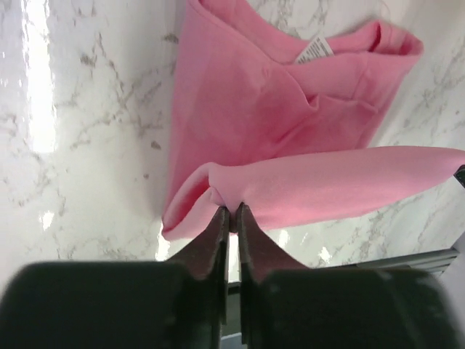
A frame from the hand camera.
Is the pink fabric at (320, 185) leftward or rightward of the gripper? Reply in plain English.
The side of the gripper that the pink fabric at (320, 185) is on is the right.
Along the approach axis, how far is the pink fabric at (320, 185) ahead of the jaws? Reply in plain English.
Along the tool axis, the pink fabric at (320, 185) sits beyond the tool tip by 3.1 centimetres.
